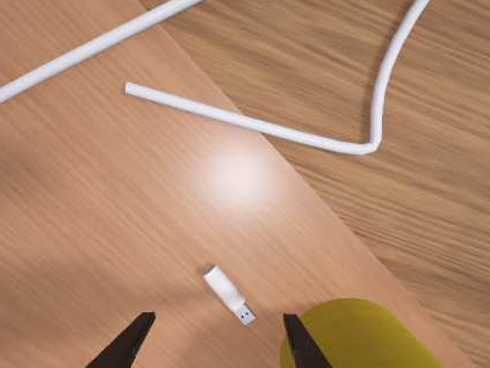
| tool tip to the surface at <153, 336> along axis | 1.5 inches |
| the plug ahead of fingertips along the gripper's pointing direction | 1.1 inches |
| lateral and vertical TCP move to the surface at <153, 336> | left: 1.8 inches and down: 1.5 inches |
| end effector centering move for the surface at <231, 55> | right: 0.2 inches and up: 5.1 inches |
